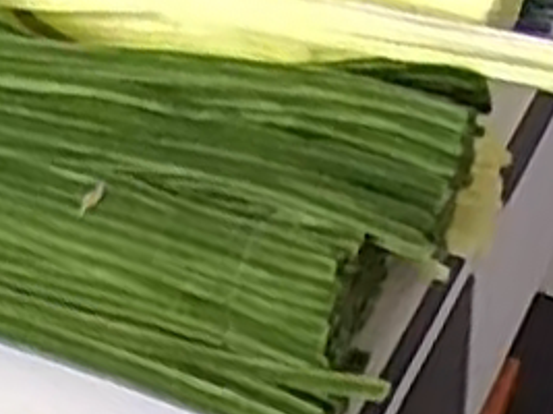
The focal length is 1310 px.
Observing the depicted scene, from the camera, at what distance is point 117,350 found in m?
0.476

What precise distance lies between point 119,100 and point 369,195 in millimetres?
101

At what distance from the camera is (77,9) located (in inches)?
22.15

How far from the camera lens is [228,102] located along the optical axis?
0.482 meters

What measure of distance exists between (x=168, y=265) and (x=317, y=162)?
0.066 m

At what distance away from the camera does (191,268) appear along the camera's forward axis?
473 mm

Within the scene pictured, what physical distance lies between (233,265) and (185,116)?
0.060 metres

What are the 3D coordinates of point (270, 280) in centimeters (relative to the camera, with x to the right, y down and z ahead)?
(-0.2, 2.6, 46.3)

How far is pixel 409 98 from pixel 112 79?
0.366 feet

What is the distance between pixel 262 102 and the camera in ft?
1.574

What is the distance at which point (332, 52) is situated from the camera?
1.724ft

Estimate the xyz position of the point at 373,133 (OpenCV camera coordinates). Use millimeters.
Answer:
(35, -26, 468)

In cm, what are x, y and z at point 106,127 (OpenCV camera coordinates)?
(-6.4, -3.0, 49.1)

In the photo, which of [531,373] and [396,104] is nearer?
[396,104]

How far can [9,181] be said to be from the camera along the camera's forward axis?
1.656 feet

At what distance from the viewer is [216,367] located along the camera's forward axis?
0.466 meters

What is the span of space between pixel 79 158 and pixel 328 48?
0.360 feet

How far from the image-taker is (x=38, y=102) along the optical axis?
0.499 meters

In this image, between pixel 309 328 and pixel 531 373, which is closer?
pixel 309 328

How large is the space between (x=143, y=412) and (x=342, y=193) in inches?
4.21
